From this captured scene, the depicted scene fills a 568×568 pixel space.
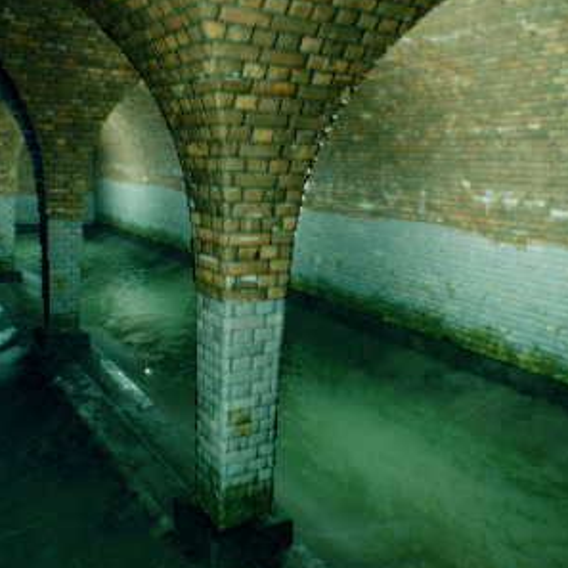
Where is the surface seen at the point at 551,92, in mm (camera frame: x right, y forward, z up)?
(2888, 6804, 2110)

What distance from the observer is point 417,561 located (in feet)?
16.4

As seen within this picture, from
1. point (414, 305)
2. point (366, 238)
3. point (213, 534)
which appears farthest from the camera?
point (366, 238)

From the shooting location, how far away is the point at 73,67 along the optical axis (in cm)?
708

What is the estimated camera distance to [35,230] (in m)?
22.1

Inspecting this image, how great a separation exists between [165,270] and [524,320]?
10.0m

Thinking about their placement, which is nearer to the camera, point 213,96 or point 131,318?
point 213,96

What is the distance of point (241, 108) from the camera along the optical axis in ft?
11.3

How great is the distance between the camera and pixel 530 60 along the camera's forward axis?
6.64 m

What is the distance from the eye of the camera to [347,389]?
8.63 meters

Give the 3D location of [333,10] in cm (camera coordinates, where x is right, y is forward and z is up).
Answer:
(26, 331, 151)

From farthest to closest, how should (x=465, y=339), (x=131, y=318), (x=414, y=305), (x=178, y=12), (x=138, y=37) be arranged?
(x=131, y=318), (x=414, y=305), (x=465, y=339), (x=138, y=37), (x=178, y=12)

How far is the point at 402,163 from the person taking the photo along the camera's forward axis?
9264mm

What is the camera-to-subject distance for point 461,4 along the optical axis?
5909 millimetres

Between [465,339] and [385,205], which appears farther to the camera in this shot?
[385,205]

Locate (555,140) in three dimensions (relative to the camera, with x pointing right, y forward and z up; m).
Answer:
(3.06, 7.14, 1.66)

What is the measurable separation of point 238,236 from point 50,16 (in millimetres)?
4253

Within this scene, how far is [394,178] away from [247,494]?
634cm

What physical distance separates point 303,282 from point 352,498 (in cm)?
636

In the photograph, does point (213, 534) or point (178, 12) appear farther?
point (213, 534)

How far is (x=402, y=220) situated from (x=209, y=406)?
6.06 meters

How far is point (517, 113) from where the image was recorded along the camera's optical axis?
7321mm

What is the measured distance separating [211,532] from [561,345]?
16.9ft
